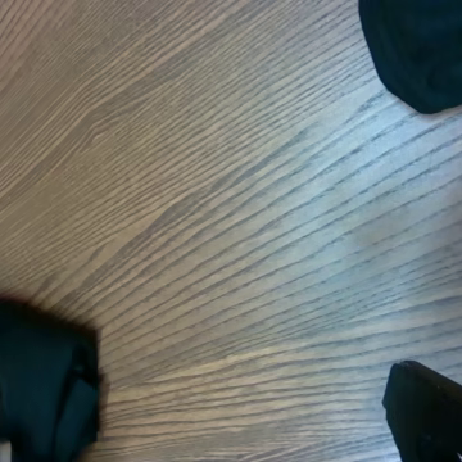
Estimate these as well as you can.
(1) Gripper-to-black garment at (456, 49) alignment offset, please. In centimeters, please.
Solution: Roughly 12.1 cm right and 6.8 cm up.
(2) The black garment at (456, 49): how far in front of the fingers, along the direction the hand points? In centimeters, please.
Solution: The black garment at (456, 49): 13.5 cm.
